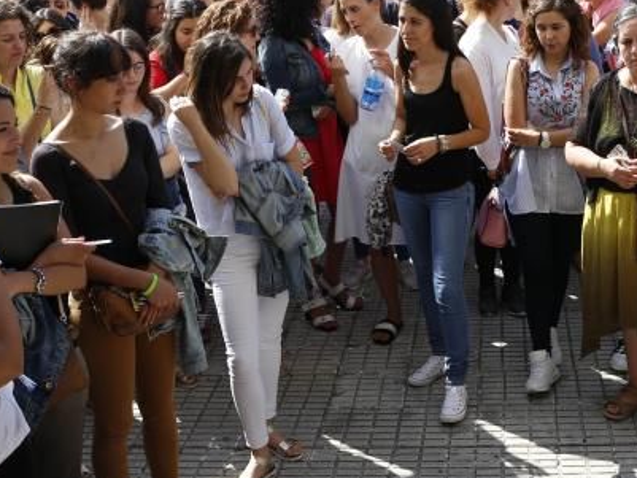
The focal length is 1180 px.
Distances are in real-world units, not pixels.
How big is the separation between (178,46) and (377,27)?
1.05 meters

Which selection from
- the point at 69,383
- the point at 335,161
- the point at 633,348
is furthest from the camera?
the point at 335,161

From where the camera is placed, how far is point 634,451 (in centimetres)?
482

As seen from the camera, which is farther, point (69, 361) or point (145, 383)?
point (145, 383)

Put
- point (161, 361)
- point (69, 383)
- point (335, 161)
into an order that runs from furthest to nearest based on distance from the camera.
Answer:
point (335, 161)
point (161, 361)
point (69, 383)

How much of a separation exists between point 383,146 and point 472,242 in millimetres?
2160

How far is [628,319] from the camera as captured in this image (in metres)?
4.80

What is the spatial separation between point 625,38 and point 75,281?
2.32 metres

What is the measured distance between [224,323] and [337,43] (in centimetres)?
237

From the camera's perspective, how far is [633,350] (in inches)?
201

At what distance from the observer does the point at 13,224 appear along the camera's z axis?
3.28 meters

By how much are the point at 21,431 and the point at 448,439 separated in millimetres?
2247

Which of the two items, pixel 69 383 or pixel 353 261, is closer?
pixel 69 383

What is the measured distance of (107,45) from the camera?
12.4ft

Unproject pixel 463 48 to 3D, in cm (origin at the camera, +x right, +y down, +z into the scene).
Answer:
(73, -96, 585)

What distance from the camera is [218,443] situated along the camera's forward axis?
521 cm

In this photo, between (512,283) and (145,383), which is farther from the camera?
(512,283)

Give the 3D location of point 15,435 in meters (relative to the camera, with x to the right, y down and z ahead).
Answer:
(-0.79, 0.51, 3.25)

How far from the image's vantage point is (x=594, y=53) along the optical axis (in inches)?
229

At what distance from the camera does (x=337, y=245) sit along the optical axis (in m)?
6.67

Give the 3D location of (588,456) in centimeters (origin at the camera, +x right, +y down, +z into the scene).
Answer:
(111, 89, 481)

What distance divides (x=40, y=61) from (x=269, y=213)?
1931 millimetres

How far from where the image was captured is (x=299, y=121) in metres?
6.06
